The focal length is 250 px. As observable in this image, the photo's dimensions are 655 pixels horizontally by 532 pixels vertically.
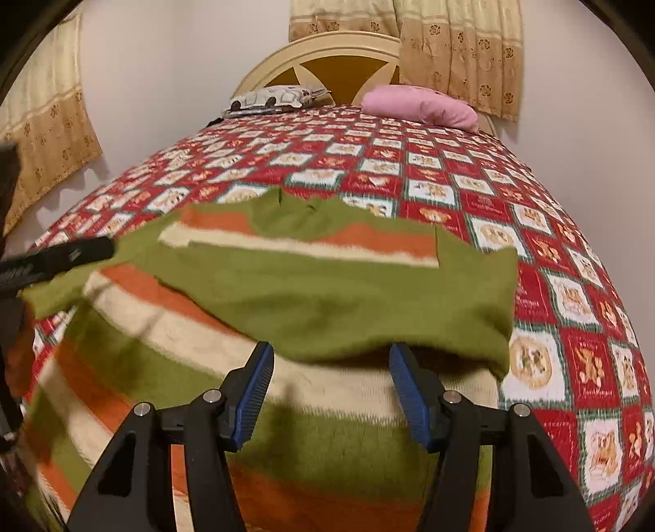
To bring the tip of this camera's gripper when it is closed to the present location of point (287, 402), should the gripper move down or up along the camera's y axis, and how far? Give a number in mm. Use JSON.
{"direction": "down", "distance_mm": 36}

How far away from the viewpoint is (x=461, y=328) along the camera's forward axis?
0.449 ft

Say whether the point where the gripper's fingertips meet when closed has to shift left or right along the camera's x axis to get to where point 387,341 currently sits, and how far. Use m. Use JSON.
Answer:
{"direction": "right", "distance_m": 0.033}

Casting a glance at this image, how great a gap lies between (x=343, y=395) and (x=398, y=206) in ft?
0.88

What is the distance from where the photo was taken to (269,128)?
800mm

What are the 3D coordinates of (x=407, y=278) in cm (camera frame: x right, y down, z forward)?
(6.8, -0.4, 21.5)

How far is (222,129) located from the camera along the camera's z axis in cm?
96.5

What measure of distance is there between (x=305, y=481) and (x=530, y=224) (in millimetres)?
443

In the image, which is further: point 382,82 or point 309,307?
point 382,82

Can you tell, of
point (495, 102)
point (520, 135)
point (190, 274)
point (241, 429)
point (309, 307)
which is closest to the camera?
point (241, 429)

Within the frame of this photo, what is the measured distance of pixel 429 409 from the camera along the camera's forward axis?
0.07 metres

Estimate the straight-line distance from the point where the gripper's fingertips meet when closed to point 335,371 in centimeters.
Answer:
3.4

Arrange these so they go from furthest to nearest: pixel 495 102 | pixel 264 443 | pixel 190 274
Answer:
pixel 495 102
pixel 190 274
pixel 264 443

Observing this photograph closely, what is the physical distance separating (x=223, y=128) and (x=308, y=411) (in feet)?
4.22

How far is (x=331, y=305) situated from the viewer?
0.608 feet

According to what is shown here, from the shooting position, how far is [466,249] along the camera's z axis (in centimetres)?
24.7

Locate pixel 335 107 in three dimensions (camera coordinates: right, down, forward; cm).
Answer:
(3.0, -103.9, 123.8)

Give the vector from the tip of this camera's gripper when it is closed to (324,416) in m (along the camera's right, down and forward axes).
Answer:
(-0.005, 0.042, 0.004)

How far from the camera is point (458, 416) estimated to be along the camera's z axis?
63mm

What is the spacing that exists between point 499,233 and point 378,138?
1.526 feet

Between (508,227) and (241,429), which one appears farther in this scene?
(508,227)

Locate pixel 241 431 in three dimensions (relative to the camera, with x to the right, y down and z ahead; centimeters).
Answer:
(-2.7, 4.6, 6.4)

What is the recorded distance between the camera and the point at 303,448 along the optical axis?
11.9 cm

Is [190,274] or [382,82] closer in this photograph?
[190,274]

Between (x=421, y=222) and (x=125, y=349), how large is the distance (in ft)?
1.17

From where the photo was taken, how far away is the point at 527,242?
0.27 metres

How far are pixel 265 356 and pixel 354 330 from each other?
0.08 meters
